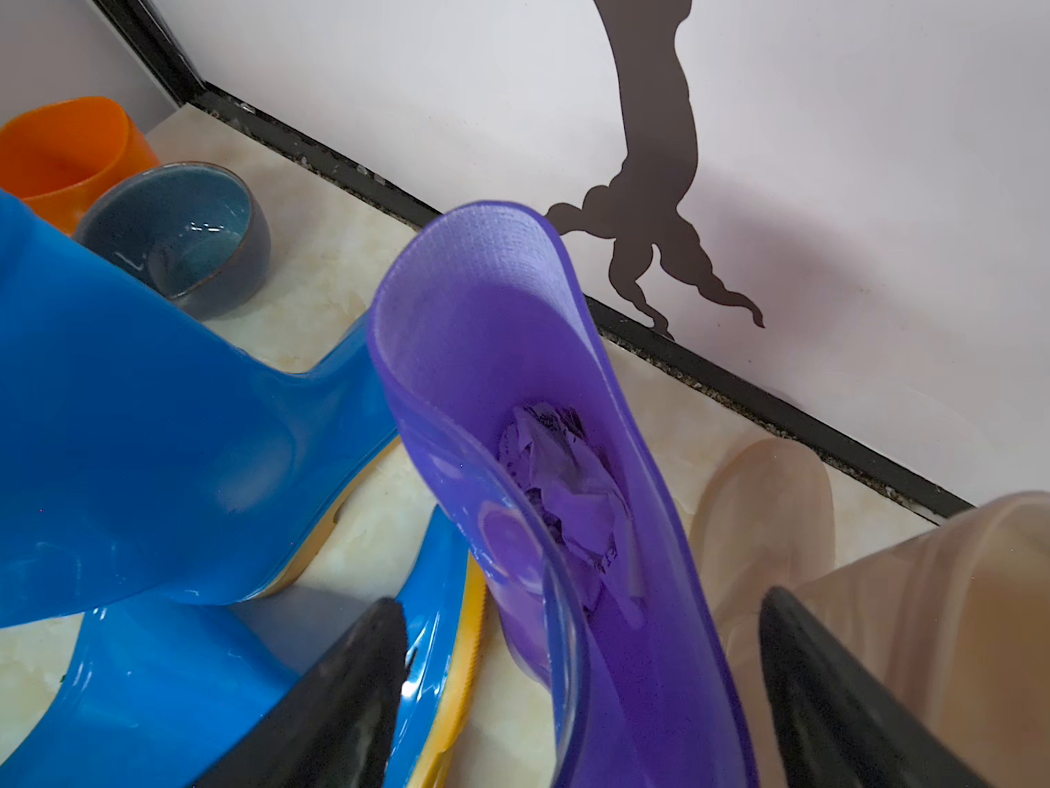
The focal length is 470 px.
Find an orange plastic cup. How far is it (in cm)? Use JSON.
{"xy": [69, 149], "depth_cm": 43.8}
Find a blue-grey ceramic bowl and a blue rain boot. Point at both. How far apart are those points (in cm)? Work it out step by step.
Blue-grey ceramic bowl: at (176, 224), depth ~ 42.1 cm
Blue rain boot: at (138, 462), depth ~ 20.2 cm
Gap in the image plane ~ 23.2 cm
Depth gap = 42.1 - 20.2 = 21.9 cm
Straight-line distance = sqrt(gap in the image plane**2 + depth gap**2) = sqrt(23.2**2 + 21.9**2) = 31.9 cm
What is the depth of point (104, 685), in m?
0.292
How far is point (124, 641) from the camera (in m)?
0.295
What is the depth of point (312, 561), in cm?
34.1
